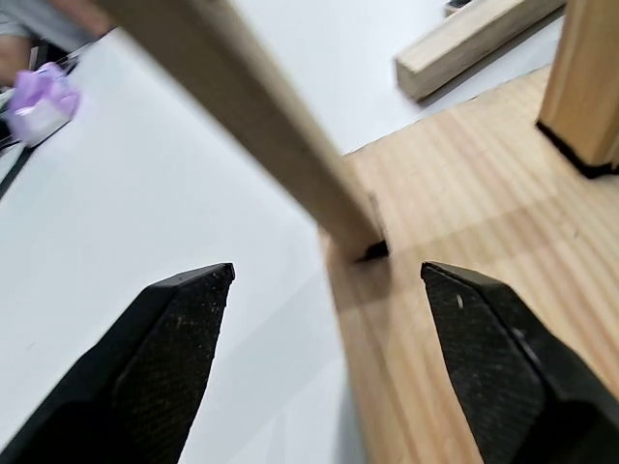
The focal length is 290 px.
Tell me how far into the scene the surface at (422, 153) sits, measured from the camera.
0.179m.

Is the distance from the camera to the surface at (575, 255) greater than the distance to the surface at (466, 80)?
No.

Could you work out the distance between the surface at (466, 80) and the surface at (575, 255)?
0.140m.

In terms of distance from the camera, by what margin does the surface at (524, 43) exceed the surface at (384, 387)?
0.071m.

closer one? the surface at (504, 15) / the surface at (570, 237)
The surface at (570, 237).

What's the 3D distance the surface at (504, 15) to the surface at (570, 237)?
0.152m.

